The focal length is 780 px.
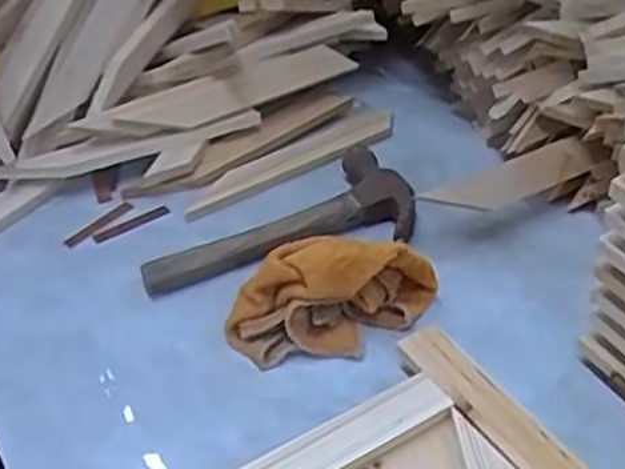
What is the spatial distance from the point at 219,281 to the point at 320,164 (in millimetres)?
141

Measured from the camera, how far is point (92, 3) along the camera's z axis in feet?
2.022

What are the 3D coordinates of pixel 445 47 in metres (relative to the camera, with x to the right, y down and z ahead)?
(0.113, -0.159, 0.660)

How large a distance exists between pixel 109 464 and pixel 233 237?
0.177m

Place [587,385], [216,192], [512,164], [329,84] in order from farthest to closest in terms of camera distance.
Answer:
[329,84] > [216,192] > [512,164] > [587,385]

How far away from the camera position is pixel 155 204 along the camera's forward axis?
590 mm

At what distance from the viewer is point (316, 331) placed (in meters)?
0.466

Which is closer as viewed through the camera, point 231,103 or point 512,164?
point 512,164

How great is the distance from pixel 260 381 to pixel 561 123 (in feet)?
0.943

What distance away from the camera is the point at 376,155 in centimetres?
60.0

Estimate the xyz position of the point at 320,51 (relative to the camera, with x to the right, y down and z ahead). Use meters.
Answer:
(0.007, -0.154, 0.657)

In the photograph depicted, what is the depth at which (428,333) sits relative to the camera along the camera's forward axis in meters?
0.447

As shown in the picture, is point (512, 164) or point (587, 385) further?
point (512, 164)

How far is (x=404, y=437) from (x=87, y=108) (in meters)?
0.373

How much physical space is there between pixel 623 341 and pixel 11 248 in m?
0.416

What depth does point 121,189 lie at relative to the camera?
1.980 feet

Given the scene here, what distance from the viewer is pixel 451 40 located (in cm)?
65.2

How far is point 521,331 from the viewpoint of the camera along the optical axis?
1.552 feet

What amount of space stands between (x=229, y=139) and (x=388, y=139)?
127 millimetres

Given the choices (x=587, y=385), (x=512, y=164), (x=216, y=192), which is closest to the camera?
(x=587, y=385)

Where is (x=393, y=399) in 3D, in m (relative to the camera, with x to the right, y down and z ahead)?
(0.043, 0.087, 0.410)

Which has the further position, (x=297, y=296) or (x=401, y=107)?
(x=401, y=107)

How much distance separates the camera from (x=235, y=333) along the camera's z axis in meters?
0.471
